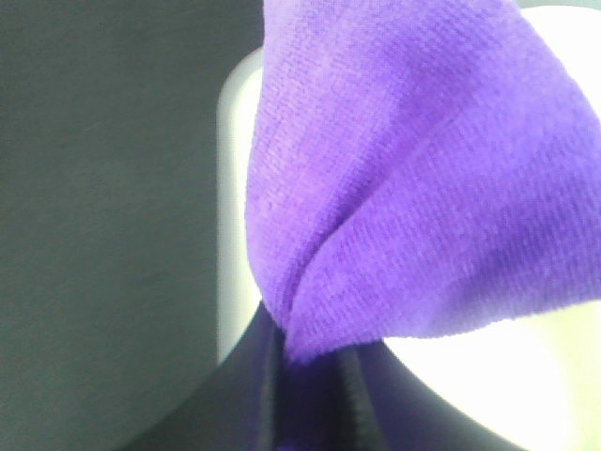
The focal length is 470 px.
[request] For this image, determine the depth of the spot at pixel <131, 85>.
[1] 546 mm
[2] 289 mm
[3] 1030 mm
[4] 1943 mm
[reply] 1
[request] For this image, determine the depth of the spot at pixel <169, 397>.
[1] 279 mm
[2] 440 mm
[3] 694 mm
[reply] 2
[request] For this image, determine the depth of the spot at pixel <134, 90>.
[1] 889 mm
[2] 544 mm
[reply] 2
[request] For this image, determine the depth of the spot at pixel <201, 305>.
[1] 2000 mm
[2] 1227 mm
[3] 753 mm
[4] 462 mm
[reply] 4
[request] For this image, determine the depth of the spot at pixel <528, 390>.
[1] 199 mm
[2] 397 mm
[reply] 2
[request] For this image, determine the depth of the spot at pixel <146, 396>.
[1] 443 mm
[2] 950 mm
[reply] 1
